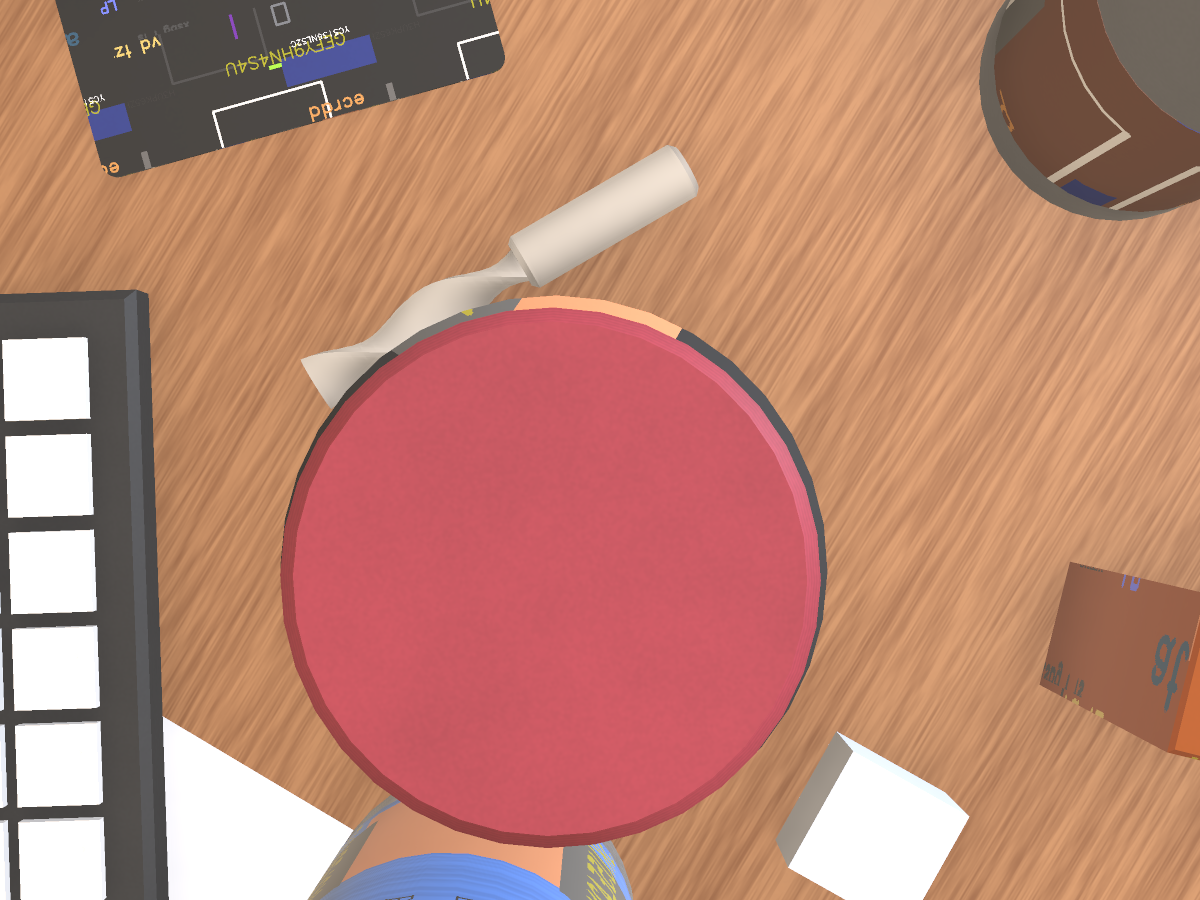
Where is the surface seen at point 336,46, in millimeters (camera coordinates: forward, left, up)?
(381, 54, 83)

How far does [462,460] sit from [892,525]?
0.530 ft

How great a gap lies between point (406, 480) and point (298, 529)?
0.051 feet

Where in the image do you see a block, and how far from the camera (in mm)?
(869, 827), 356 mm

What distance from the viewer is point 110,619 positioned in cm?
36.8

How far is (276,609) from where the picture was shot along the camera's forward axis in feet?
1.252

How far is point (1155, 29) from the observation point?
0.276 m

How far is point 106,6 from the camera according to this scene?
15.00 inches

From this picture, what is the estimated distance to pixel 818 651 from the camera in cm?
38.2

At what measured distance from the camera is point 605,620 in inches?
9.50

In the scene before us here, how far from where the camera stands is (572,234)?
0.370 metres

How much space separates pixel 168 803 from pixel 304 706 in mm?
35

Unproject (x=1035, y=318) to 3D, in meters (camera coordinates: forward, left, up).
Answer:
(0.382, -0.090, 0.027)

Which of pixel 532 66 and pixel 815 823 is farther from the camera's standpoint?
pixel 532 66

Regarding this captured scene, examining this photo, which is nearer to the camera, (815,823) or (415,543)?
(415,543)

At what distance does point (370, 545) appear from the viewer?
0.241 metres

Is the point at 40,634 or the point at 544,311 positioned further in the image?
the point at 40,634
